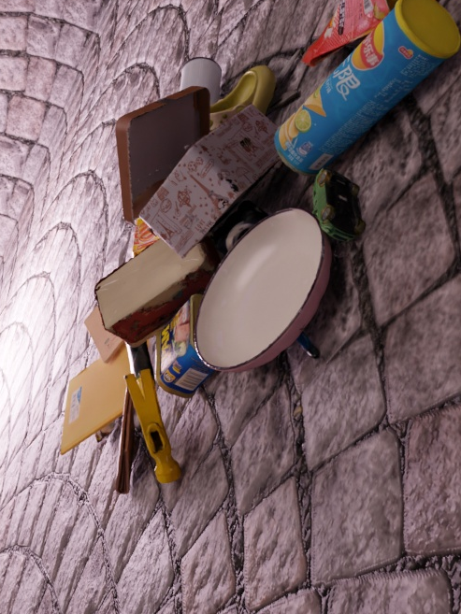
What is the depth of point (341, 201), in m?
0.831
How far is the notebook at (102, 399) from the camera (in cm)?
130.0
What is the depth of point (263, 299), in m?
0.877
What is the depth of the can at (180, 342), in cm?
104.8
